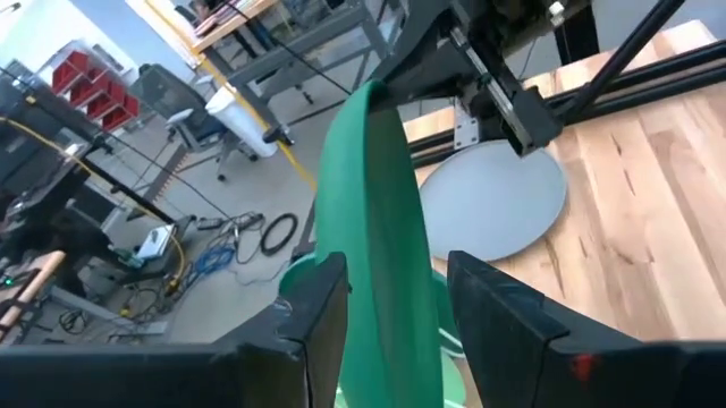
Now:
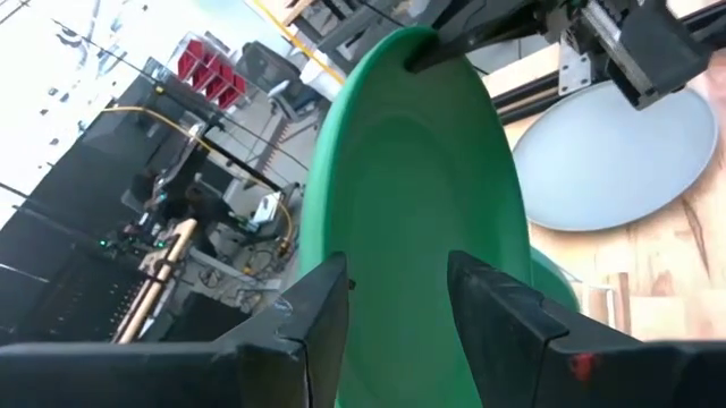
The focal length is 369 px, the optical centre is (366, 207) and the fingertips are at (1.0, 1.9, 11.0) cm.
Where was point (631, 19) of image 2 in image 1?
[518, 97]
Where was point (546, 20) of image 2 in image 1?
[463, 89]
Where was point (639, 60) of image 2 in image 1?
[523, 123]
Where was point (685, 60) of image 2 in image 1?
[550, 127]
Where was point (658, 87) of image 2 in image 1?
[535, 143]
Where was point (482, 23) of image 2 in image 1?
[420, 84]
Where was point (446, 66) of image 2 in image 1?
[381, 115]
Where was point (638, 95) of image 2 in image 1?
[521, 148]
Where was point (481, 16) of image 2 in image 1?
[420, 78]
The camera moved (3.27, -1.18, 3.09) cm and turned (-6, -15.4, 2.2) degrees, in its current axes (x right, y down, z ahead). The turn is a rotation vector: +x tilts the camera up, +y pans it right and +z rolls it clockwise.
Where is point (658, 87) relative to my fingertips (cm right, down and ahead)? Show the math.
In image 1: (535, 143)
Lens distortion: small, but the shift is too small to rely on once the turn is undone
Estimated depth: about 14.4 cm
Right of the camera: about 11.6 cm
Down from the camera: about -4.8 cm
From the fingertips = (right, down, depth) - fingertips = (11.6, -4.8, 14.4) - (1.0, 1.9, 11.0) = (10.6, -6.7, 3.4) cm
Would the fingertips close on that exact spot? no
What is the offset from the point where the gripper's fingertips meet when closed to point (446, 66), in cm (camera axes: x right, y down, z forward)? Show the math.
In image 1: (381, 115)
Lens distortion: small
Without the rotation = (381, 115) rotated by (6, 15.4, -2.2) degrees = (482, 64)
Shift in x = 482 - 446 = 36 px
Pixels from centre = 482 - 366 = 116 px
Depth = (focal length * move right - pixels from centre * move ahead) / shift = (369 * 3.27 - 116 * 3.09) / 36 = (1206.63 - 358.44) / 36 = 848.19 / 36 = 23.6 cm
Right of the camera: about 5.2 cm
Down from the camera: about -9.2 cm
From the fingertips = (right, down, depth) - fingertips = (5.2, -9.2, 23.6) - (1.0, 1.9, 11.0) = (4.2, -11.1, 12.6) cm
Would the fingertips close on that exact spot? no
